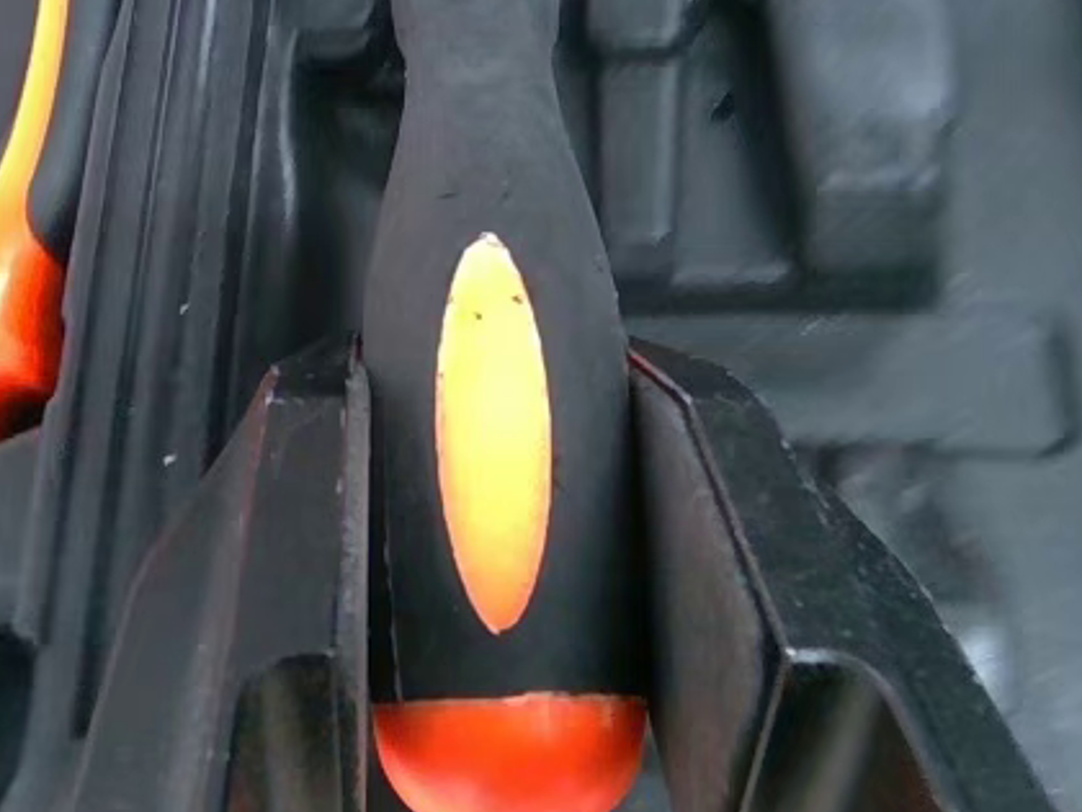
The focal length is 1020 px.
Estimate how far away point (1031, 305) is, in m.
0.126
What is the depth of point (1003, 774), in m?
0.052
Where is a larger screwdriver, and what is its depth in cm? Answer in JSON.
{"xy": [511, 712], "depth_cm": 7.2}
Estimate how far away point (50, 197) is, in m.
0.133
